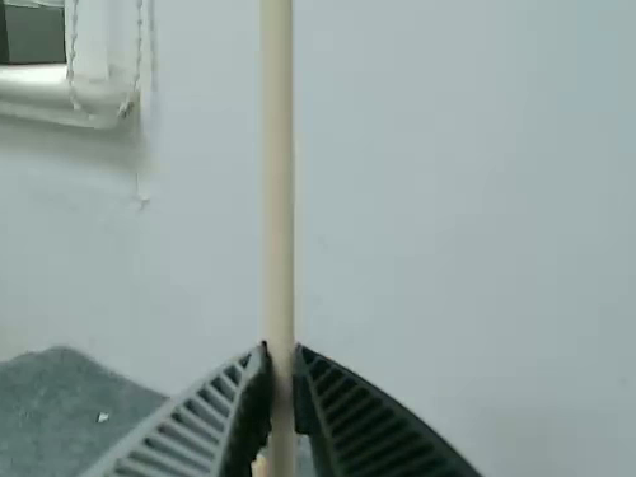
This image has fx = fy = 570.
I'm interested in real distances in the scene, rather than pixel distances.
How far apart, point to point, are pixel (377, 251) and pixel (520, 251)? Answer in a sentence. The vector from pixel (377, 251) to pixel (520, 251) has a length of 9.9 cm.
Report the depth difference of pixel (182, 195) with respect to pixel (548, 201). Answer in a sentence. With pixel (548, 201) set to zero depth, pixel (182, 195) sits at 8.4 cm.
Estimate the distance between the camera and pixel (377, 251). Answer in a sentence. In this image, the depth of pixel (377, 251) is roughly 41.8 cm.
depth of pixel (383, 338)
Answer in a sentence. The distance from the camera to pixel (383, 338) is 43.7 cm.
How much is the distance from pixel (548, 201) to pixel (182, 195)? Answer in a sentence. The Euclidean distance from pixel (548, 201) to pixel (182, 195) measures 27.0 cm.
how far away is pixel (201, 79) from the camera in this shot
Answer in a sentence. The distance from the camera to pixel (201, 79) is 42.0 cm.
